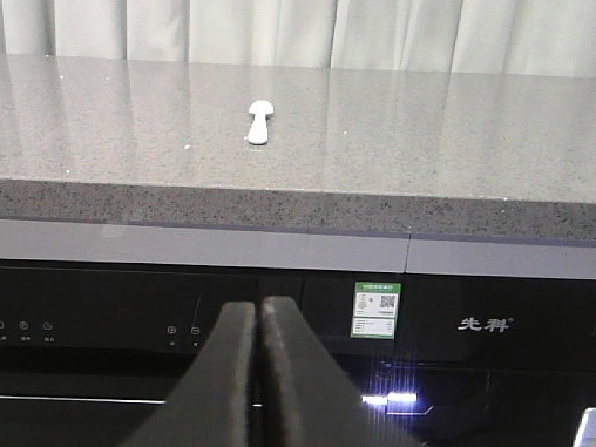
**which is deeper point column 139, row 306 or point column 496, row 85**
Looks like point column 496, row 85.

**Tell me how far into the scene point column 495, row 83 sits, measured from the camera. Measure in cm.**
103.2 cm from the camera.

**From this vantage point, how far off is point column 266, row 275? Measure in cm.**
It's about 57.6 cm away.

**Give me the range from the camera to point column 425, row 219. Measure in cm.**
That's 54.3 cm.

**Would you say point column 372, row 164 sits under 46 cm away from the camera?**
no

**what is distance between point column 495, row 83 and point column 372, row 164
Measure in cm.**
~53.3 cm

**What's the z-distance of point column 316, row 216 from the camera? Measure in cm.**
About 53.9 cm.

